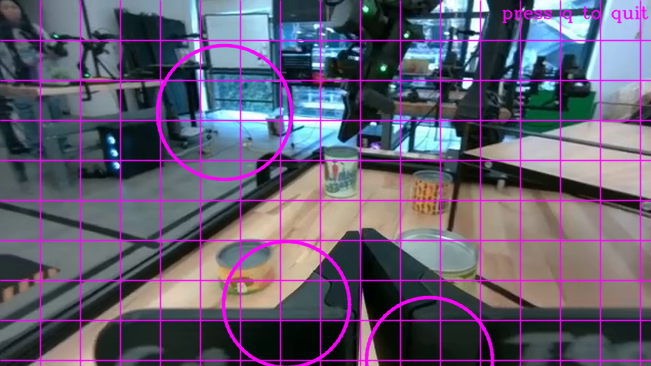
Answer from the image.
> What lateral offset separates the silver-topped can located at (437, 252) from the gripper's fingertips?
Right: 7.8 cm.
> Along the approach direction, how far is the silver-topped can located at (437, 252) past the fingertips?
13.7 cm.
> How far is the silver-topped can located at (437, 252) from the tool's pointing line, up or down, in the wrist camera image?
Down: 8.7 cm.
